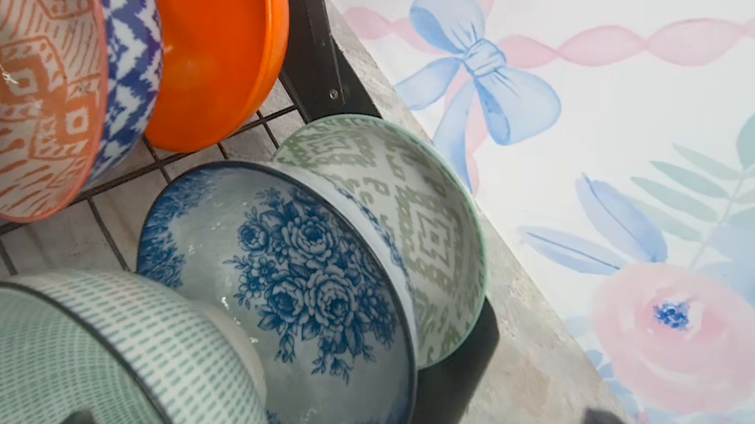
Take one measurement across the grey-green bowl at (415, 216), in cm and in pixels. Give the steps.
Physical size ≈ 11.4 cm
Edges: (329, 117), (474, 323)
Size in the image = √((474 - 329)² + (323 - 117)²) = 252 px
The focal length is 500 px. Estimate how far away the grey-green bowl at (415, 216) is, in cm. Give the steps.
Depth = focal length · physical size / size in the image = 500 · 11.4 / 252 = 22.6 cm
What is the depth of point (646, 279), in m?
0.413
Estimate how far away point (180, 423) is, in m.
0.106
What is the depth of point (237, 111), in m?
0.228
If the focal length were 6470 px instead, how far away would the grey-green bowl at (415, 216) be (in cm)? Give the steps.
Depth = focal length · physical size / size in the image = 6470 · 11.4 / 252 = 292.7 cm
